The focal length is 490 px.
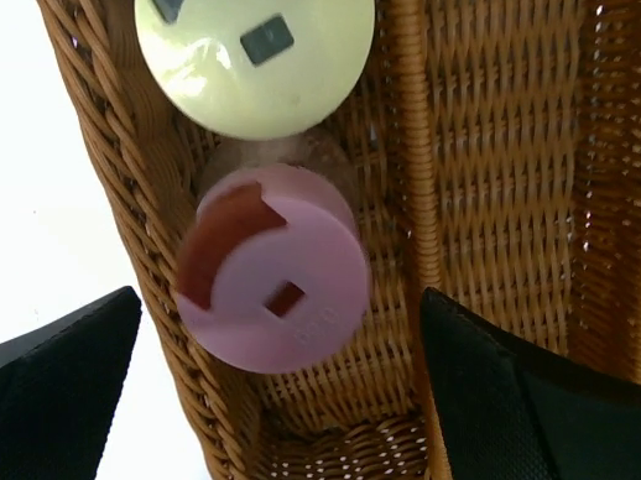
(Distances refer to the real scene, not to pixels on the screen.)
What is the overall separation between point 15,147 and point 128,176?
0.286 ft

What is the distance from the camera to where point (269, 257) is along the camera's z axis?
11.2cm

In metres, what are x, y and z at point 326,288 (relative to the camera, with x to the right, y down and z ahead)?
(0.001, 0.012, 0.117)

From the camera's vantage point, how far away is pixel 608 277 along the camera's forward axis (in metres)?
0.217

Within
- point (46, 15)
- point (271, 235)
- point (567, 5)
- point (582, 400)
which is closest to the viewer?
point (582, 400)

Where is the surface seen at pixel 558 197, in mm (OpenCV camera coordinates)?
(111, -20, 231)

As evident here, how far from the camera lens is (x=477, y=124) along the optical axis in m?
0.217

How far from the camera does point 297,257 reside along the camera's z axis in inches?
4.44

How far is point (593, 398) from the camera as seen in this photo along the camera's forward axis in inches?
2.70

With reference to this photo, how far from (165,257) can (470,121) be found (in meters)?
0.140

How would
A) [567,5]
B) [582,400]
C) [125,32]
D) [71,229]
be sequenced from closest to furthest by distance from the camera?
[582,400] → [125,32] → [567,5] → [71,229]

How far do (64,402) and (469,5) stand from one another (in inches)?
7.74

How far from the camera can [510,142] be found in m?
0.218

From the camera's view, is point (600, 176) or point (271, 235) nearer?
point (271, 235)

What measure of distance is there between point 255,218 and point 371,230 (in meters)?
0.125

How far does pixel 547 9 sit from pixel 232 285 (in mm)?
174

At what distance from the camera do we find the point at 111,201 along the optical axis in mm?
159

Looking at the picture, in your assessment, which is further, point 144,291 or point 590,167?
point 590,167

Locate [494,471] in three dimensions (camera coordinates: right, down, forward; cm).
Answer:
(3.3, 4.4, 9.3)

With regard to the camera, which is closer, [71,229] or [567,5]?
[567,5]

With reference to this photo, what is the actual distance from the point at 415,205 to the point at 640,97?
89 millimetres

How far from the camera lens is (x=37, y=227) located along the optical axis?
0.732 feet

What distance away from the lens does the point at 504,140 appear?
0.720 feet
